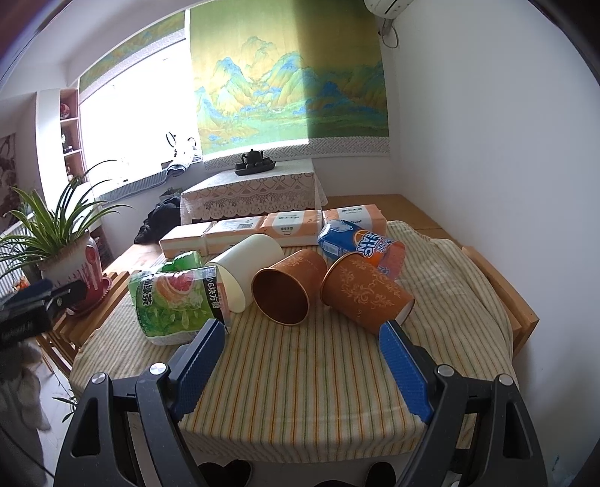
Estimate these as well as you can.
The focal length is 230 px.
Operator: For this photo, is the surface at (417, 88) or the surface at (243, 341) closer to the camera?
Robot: The surface at (243, 341)
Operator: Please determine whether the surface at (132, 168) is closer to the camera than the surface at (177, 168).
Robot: No
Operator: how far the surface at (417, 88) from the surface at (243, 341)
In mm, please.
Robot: 1596 mm
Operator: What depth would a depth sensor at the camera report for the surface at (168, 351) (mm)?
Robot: 229 mm
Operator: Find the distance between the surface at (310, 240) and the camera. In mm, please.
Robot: 414 mm
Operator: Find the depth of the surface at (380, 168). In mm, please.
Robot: 1643 mm
